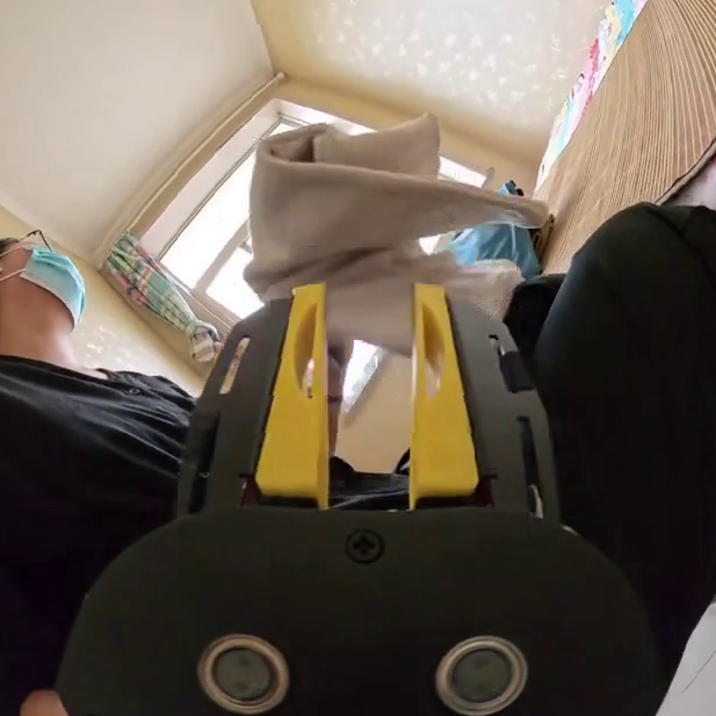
Q1. Is distance camera to the spot at (150,279) smaller than 10 feet? Yes or no?
A1. Yes

Q2. Camera-to-spot at (427,85) range, in feet?
A2. 6.6 feet

Q3. Which of the two, the spot at (251,74) or the spot at (456,58), is further from the camera?
A3. The spot at (251,74)

Q4. depth from camera for the spot at (525,70)
I need it in feet.
A4. 4.8 feet

Q5. Please report the distance between the lens and the spot at (132,96). I need it in feet.
A5. 5.8 feet

Q6. What's the as-the-crow-flies distance from the spot at (132,96) to the spot at (150,279), in feet?
A6. 5.4 feet

